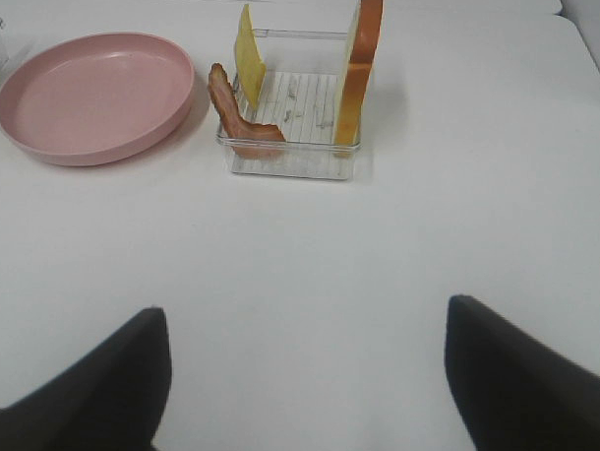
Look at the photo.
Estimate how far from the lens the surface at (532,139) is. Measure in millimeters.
506 mm
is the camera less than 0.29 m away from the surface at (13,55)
No
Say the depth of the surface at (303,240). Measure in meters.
0.431 m
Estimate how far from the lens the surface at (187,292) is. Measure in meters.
0.401 m
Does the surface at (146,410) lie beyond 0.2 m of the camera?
No
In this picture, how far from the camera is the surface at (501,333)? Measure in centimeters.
9.8 cm
